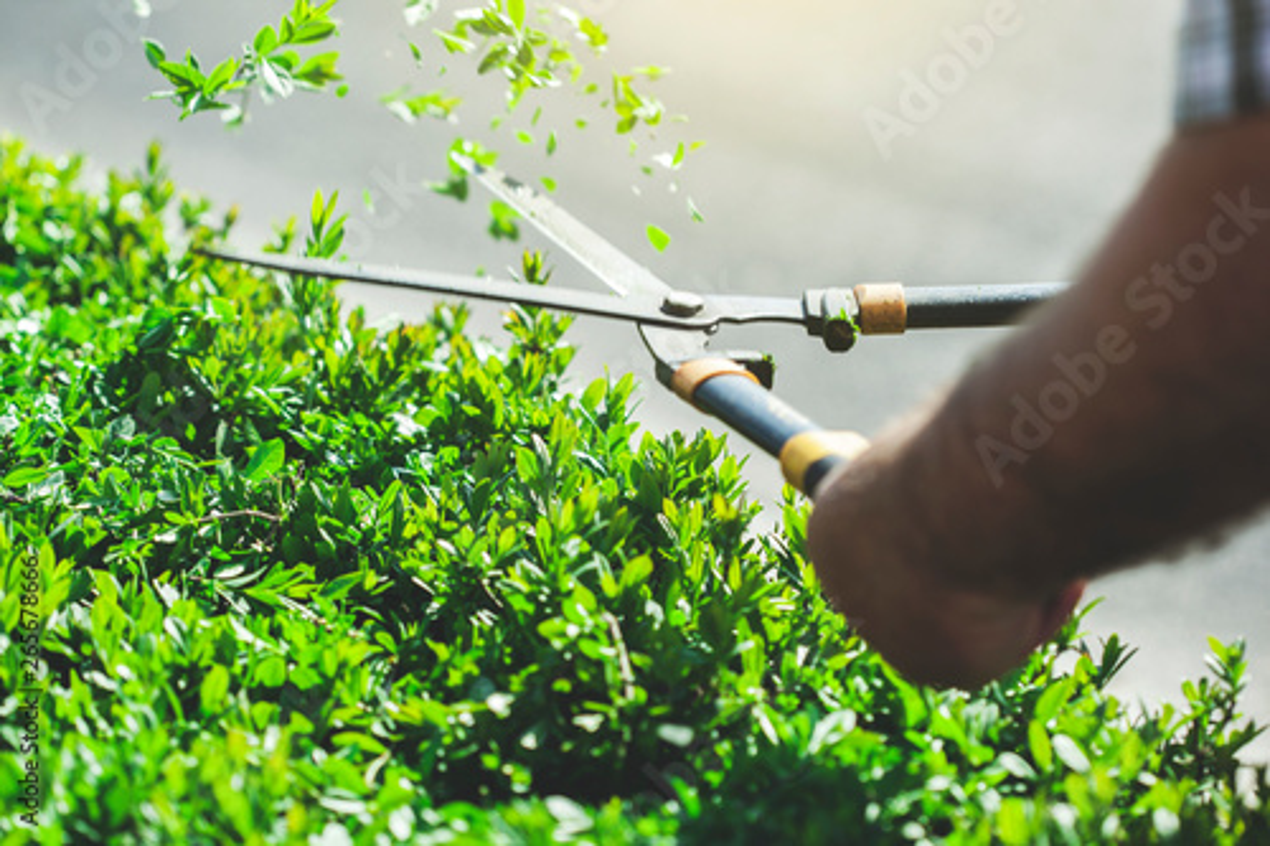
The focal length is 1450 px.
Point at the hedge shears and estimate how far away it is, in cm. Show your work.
Pixel: (702, 316)
Edges: (207, 255), (1045, 301)
Size in the image = sqrt((1045 - 207)**2 + (301 - 255)**2) = 839 px
Actual size ~ 39.2 cm
Distance = focal length * actual size / size in the image = 1450 * 39.2 / 839 = 67.7 cm
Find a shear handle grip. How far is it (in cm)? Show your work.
Pixel: (765, 420)
Edges: (679, 367), (836, 466)
Size in the image = sqrt((836 - 679)**2 + (466 - 367)**2) = 186 px
Actual size ~ 7.1 cm
Distance = focal length * actual size / size in the image = 1450 * 7.1 / 186 = 55.3 cm
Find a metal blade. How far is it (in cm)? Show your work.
Pixel: (473, 290)
Edges: (199, 250), (712, 321)
Size in the image = sqrt((712 - 199)**2 + (321 - 250)**2) = 518 px
Actual size ~ 24.4 cm
Distance = focal length * actual size / size in the image = 1450 * 24.4 / 518 = 68.3 cm
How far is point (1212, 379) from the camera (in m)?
0.396
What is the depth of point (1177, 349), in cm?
39.7
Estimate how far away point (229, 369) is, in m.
0.709
